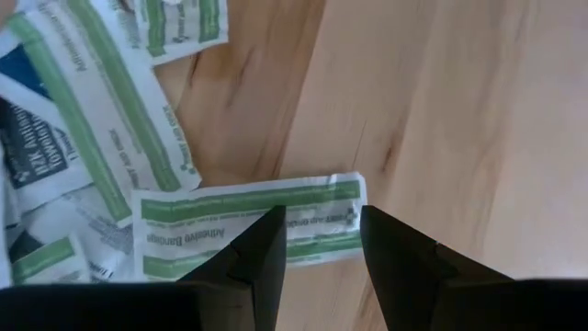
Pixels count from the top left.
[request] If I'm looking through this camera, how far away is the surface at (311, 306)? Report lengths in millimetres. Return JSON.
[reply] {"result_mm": 115}
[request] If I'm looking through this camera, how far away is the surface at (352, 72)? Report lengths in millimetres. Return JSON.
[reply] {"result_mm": 120}
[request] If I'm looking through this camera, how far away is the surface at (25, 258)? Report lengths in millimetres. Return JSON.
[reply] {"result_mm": 102}
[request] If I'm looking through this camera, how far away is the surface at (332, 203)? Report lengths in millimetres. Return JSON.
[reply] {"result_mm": 117}
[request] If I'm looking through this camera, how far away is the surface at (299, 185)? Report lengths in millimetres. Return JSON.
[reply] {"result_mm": 116}
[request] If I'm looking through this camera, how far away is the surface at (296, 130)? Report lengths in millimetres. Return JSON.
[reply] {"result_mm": 117}
